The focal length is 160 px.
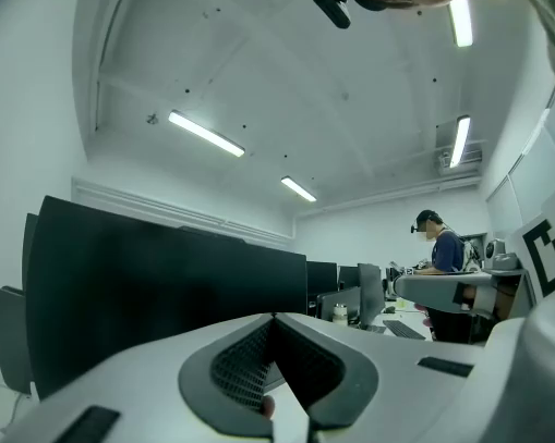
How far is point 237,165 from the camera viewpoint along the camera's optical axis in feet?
11.448

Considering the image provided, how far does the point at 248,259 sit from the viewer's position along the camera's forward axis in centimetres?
30.8

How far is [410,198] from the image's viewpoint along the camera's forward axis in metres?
3.303

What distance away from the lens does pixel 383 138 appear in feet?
8.695

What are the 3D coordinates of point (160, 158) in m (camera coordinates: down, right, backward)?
(-1.242, -2.221, -2.686)

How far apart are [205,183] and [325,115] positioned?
2.623 m

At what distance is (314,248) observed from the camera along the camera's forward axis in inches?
176.34

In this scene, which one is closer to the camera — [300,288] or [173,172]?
[300,288]

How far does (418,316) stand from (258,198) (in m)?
3.964

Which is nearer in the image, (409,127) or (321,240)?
(409,127)

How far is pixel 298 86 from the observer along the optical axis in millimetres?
1964

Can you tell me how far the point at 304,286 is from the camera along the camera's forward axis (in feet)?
1.350

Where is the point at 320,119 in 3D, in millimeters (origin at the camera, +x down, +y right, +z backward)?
(-1700, 696, -2460)

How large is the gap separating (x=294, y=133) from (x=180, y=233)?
3.028 meters

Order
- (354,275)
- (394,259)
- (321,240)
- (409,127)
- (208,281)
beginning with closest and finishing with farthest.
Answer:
(208,281) < (354,275) < (409,127) < (394,259) < (321,240)

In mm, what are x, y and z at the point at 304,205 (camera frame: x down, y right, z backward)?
(-511, 840, -5048)

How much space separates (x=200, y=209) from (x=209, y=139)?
1.496 metres

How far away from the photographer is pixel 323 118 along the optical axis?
2443 mm

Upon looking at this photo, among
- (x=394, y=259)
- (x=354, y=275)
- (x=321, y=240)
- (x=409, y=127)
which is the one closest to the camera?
(x=354, y=275)

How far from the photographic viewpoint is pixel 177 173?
288.9 cm

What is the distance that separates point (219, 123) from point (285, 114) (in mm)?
1092

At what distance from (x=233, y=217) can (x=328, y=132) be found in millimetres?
2608

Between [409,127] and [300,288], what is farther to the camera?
[409,127]
